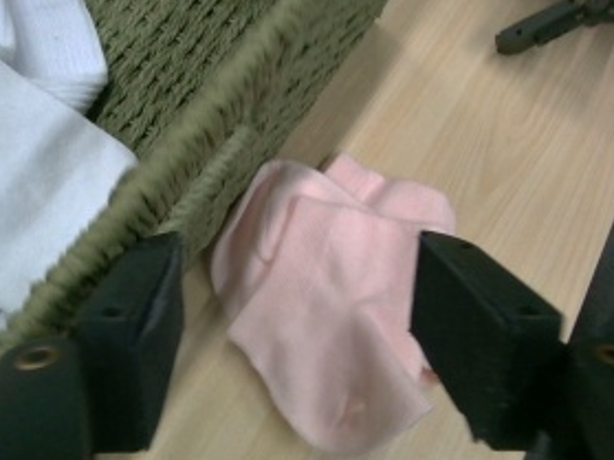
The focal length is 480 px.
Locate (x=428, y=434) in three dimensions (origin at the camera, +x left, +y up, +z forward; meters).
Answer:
(-0.052, -0.089, 0.212)

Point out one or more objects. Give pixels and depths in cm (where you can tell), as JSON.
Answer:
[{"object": "green woven basket", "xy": [227, 139]}, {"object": "pink sock", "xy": [326, 304], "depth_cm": 18.6}]

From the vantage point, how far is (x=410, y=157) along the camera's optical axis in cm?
25.5

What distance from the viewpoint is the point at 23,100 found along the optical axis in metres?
0.17

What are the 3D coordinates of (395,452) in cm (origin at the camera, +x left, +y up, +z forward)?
(-3.7, -9.5, 20.6)

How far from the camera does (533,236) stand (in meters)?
0.26

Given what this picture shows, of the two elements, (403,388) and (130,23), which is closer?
(403,388)

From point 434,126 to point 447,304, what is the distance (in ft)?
0.63

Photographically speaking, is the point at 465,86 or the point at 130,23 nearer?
the point at 130,23

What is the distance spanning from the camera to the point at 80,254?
0.07 meters

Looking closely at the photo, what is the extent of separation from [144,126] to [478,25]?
21.0 centimetres

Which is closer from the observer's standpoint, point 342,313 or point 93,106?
point 342,313

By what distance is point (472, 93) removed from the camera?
280mm

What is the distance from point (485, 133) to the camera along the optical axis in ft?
0.90

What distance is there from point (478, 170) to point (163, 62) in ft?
0.56

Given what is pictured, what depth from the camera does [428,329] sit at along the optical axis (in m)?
0.10

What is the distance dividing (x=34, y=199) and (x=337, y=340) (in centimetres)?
12.8

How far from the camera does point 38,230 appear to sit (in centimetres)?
16.8
